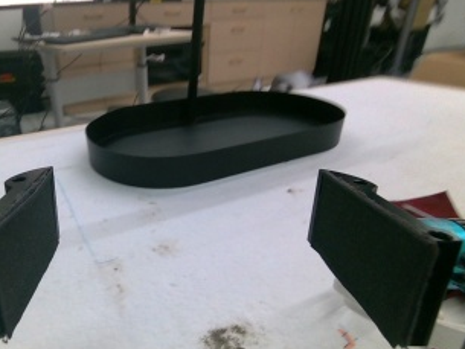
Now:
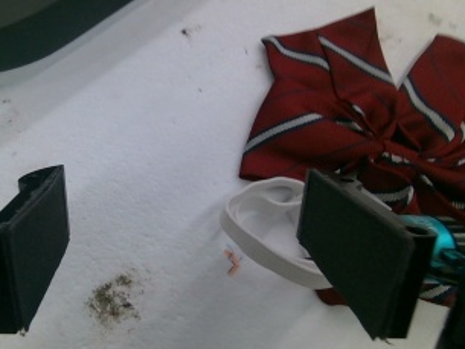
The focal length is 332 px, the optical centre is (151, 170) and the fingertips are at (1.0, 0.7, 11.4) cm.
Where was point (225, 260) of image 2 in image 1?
[338, 336]
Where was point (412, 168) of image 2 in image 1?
out of view
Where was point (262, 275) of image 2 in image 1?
out of view
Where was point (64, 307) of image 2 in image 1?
[180, 337]
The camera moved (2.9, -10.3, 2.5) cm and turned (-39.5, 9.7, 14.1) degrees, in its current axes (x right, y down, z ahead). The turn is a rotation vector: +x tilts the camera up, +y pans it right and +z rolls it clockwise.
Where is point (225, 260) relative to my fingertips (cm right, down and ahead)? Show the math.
Same point in image 1: (338, 336)
Lens distortion: small
Corrected for the turn = (338, 336) rotated by (39.5, -9.7, -14.1) degrees = (266, 54)
Disparity in y = 54 − 260 = -206 px
Pixels from centre = 54 − 170 = -116 px
Depth = (focal length × move down − pixels from centre × move ahead) / disparity = (332 × (-10.3) − (-116) × 2.5) / (-206) = (-3419.6 − (-290)) / (-206) = -3129.6 / (-206) = 15.2 cm
Right of the camera = (x − centre x) × depth / focal length = (225 − 151) × 15.2 / 332 = 3.4 cm
Down from the camera = (y − centre y) × depth / focal length = (260 − 170) × 15.2 / 332 = 4.1 cm
Offset = (right, down, depth) − fingertips = (3.4, 4.1, 15.2) − (1.0, 0.7, 11.4) = (2.4, 3.4, 3.8) cm
Between the fingers? no
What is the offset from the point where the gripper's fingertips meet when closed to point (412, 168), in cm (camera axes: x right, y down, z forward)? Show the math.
Same point in image 1: out of view, so can't triangulate
Depth by eye ≈ 14.7 cm
Right of the camera = (x − centre x) × depth / focal length = (412 − 151) × 14.7 / 332 = 11.6 cm
Down from the camera = (y − centre y) × depth / focal length = (168 − 170) × 14.7 / 332 = -0.1 cm
Offset = (right, down, depth) − fingertips = (11.6, -0.1, 14.7) − (1.0, 0.7, 11.4) = (10.6, -0.8, 3.3) cm
Between the fingers? no
